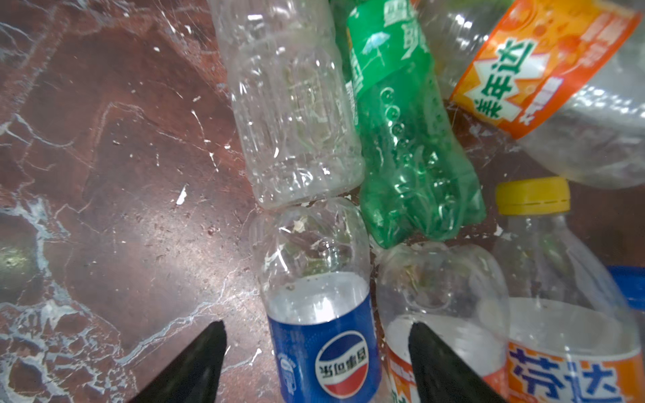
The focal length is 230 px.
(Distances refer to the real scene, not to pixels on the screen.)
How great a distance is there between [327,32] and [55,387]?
268mm

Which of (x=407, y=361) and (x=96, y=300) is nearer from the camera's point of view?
(x=407, y=361)

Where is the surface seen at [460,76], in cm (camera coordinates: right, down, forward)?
(7.3, -5.9, 11.3)

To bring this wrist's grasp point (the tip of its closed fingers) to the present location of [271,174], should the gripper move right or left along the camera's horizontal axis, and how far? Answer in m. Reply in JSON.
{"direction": "left", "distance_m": 0.018}

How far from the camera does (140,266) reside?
155 mm

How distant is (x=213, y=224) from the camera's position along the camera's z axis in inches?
6.13

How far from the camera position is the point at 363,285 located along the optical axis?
10.6 cm

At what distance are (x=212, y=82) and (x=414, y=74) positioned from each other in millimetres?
132

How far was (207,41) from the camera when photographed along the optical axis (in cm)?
15.7

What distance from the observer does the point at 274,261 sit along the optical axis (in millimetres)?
104

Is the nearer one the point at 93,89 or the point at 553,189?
the point at 553,189

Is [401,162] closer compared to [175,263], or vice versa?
[401,162]

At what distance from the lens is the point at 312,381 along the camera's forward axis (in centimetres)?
9.9

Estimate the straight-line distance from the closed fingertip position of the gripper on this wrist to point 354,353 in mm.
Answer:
23

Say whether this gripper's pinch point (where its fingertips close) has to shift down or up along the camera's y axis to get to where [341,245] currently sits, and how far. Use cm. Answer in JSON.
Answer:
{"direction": "up", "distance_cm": 3.2}

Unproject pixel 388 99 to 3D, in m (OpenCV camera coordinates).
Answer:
(0.031, -0.041, 0.095)

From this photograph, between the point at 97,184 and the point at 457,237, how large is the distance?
24.9cm

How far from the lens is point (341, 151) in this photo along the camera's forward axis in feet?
0.33

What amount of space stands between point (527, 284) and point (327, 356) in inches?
4.16

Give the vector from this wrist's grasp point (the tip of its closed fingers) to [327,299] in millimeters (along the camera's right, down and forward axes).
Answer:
(7, -11, 5)

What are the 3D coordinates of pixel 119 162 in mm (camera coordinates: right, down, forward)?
(-134, -26, 156)

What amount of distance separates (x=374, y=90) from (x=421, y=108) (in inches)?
0.83

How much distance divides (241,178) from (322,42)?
0.09m

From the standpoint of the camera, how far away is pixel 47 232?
6.08 inches

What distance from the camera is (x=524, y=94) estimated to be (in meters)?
0.10
